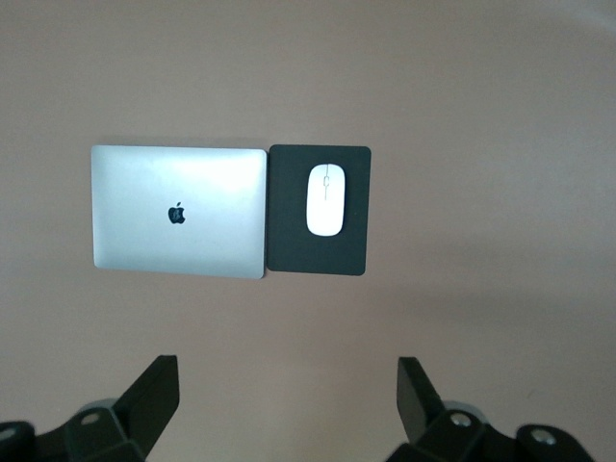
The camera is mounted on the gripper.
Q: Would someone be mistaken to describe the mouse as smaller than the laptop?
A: No.
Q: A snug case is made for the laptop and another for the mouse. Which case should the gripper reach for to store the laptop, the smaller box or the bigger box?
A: The bigger box.
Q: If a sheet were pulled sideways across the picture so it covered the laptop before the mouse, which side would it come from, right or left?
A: Left.
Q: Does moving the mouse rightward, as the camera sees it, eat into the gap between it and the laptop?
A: No.
